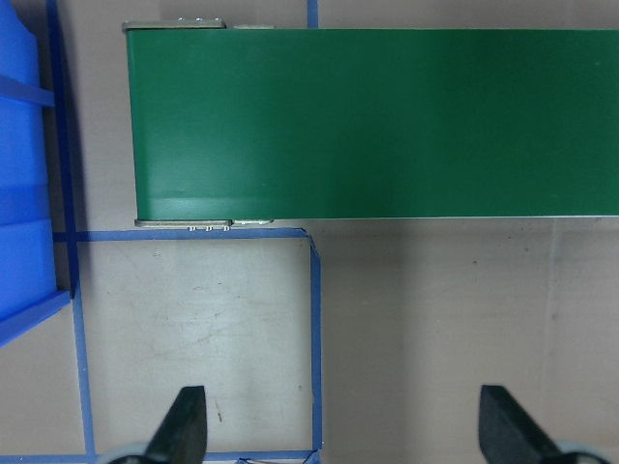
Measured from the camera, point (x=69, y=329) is 453 mm away.
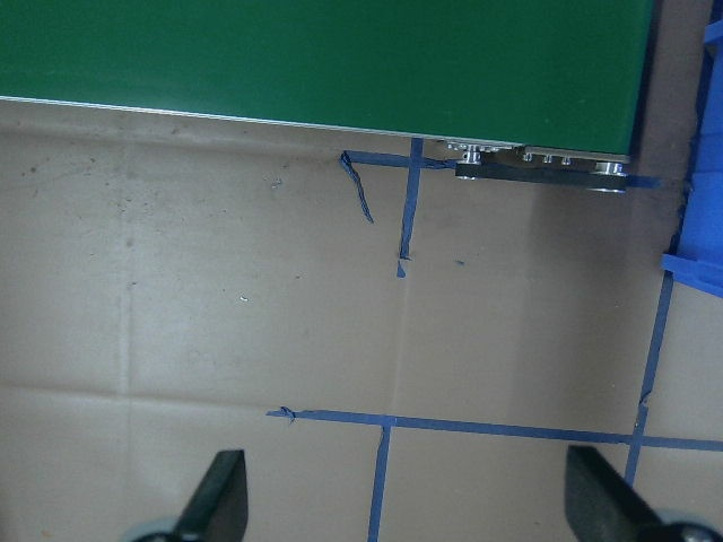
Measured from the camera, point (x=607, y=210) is 461 mm away.
